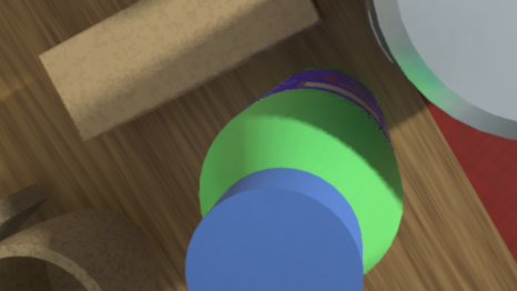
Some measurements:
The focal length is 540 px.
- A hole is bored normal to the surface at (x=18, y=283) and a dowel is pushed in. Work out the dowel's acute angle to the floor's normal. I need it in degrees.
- 83 deg.
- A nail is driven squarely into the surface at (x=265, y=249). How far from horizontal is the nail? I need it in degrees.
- 90 deg.
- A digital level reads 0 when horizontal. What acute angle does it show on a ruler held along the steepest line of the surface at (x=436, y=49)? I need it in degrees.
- 0 deg.
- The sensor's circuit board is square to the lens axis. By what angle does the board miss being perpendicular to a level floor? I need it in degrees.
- 74 deg.
